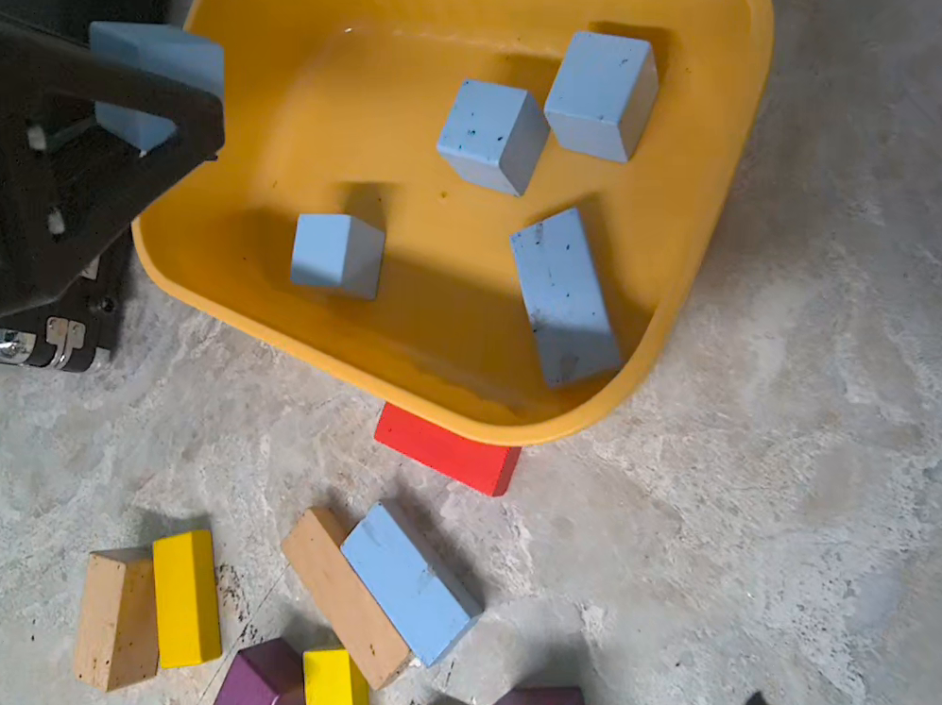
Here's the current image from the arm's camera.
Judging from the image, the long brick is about six centimetres long.
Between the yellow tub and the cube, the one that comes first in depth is the yellow tub.
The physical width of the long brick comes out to three centimetres.
